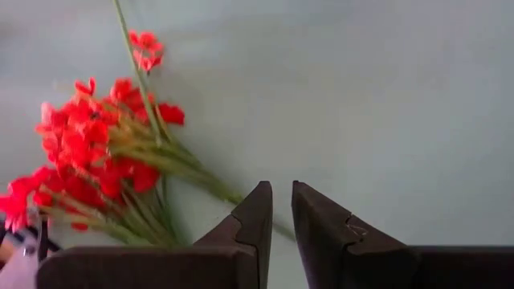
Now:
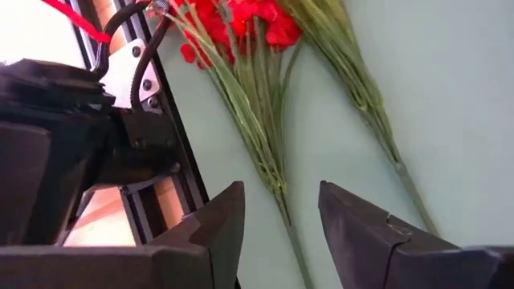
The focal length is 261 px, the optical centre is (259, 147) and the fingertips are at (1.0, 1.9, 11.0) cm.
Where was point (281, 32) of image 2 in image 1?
[144, 179]
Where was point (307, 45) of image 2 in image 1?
[168, 177]
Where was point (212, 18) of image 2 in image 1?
[85, 193]
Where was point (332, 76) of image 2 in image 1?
[197, 187]
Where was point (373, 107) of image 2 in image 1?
[231, 199]
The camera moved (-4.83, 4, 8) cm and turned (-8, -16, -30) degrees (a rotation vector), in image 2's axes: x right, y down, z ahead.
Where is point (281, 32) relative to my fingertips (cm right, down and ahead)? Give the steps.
Match in image 1: (144, 179)
Lens distortion: small
With the camera's turn undone = (144, 179) rotated by (8, 16, 30) degrees = (229, 103)
Shift in y = 103 - 32 = 71 px
Pixels from centre = 103 - 147 = -44 px
Depth = (focal length × move down - pixels from centre × move ahead) / shift = (261 × 4 - (-44) × 8) / 71 = (1044 - (-352)) / 71 = 1396 / 71 = 19.7 cm
Right of the camera = (x - centre x) × depth / focal length = (281 - 259) × 19.7 / 261 = 1.7 cm
Down from the camera = (y - centre y) × depth / focal length = (32 - 147) × 19.7 / 261 = -8.7 cm
Offset = (right, down, depth) - fingertips = (1.7, -8.7, 19.7) - (1.0, 1.9, 11.0) = (0.7, -10.6, 8.7) cm
Between the fingers? no
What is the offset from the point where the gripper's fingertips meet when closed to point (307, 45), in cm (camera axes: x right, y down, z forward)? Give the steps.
Match in image 1: (168, 177)
Lens distortion: small
With the camera's turn undone = (168, 177) rotated by (8, 16, 30) degrees = (248, 112)
Shift in y = 112 - 45 = 67 px
Pixels from centre = 112 - 147 = -35 px
Depth = (focal length × move down - pixels from centre × move ahead) / shift = (261 × 4 - (-35) × 8) / 67 = (1044 - (-280)) / 67 = 1324 / 67 = 19.8 cm
Right of the camera = (x - centre x) × depth / focal length = (307 - 259) × 19.8 / 261 = 3.6 cm
Down from the camera = (y - centre y) × depth / focal length = (45 - 147) × 19.8 / 261 = -7.7 cm
Offset = (right, down, depth) - fingertips = (3.6, -7.7, 19.8) - (1.0, 1.9, 11.0) = (2.6, -9.6, 8.8) cm
Between the fingers? no
